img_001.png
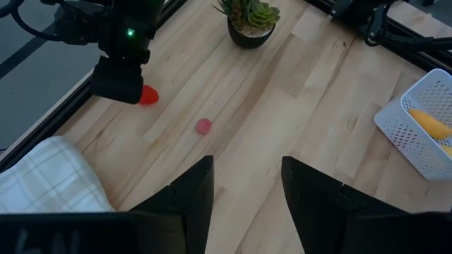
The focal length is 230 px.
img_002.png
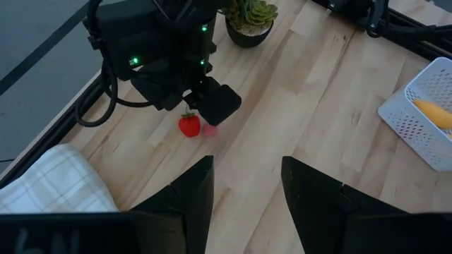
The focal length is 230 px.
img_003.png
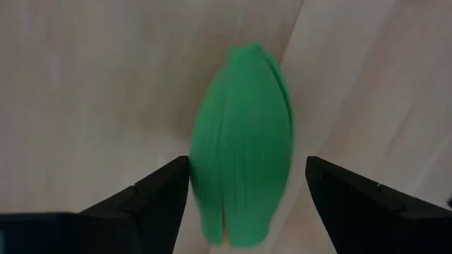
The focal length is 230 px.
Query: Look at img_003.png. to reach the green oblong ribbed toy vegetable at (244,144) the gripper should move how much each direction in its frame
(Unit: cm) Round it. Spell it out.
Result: zero centimetres left, two centimetres up, one centimetre back
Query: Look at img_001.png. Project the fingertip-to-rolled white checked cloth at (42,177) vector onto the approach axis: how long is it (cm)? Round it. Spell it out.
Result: nineteen centimetres
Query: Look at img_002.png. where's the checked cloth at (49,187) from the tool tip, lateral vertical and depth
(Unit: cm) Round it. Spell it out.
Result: twenty-eight centimetres left, fourteen centimetres down, nineteen centimetres forward
